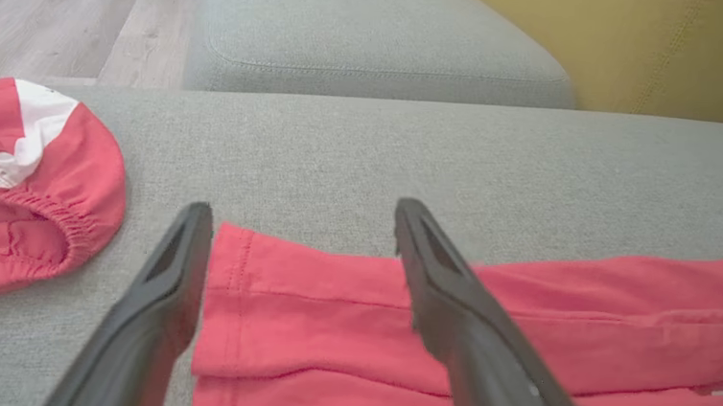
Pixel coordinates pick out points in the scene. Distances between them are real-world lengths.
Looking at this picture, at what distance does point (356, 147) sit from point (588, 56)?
558mm

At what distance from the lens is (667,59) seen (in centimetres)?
66.2

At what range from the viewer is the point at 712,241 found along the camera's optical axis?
0.337m

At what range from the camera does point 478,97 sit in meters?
0.655

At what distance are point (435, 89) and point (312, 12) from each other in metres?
0.210

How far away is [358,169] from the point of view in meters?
0.334

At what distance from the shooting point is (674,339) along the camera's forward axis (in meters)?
0.222

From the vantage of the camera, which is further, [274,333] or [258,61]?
[258,61]

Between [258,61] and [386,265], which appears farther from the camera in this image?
[258,61]

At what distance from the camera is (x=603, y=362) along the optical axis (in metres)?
0.214

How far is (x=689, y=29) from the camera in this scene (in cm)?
63.3

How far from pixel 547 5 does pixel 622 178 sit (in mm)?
569

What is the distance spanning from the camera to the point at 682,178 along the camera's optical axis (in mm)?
405

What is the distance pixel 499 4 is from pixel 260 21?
557 millimetres

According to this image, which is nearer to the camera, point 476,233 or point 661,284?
point 661,284

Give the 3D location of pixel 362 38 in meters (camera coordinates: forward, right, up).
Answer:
(0.633, 0.002, 0.225)

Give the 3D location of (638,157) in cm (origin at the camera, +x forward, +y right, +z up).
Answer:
(42.2, 23.2, 3.9)

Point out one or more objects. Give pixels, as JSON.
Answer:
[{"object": "folded garment", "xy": [554, 358]}]
